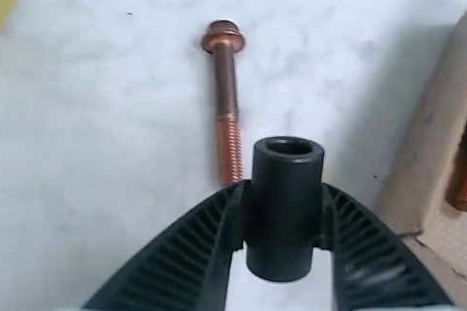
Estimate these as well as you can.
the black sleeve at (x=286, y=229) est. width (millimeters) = 22
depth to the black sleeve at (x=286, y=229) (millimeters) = 119
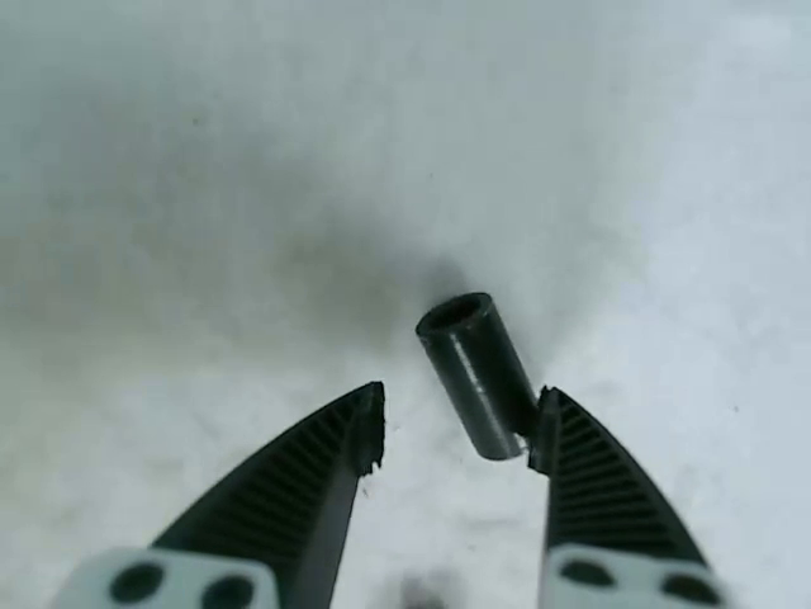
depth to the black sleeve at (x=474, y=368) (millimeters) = 113
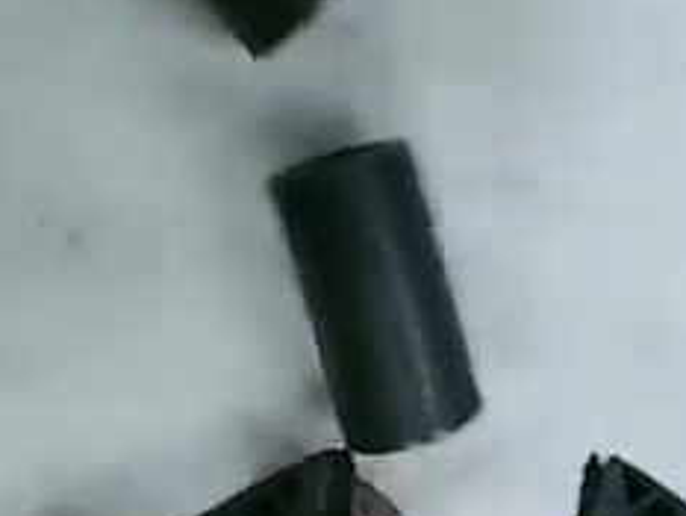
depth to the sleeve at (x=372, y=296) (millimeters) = 152
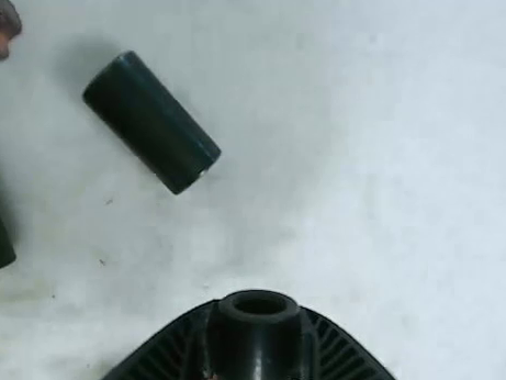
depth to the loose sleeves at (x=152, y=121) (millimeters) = 134
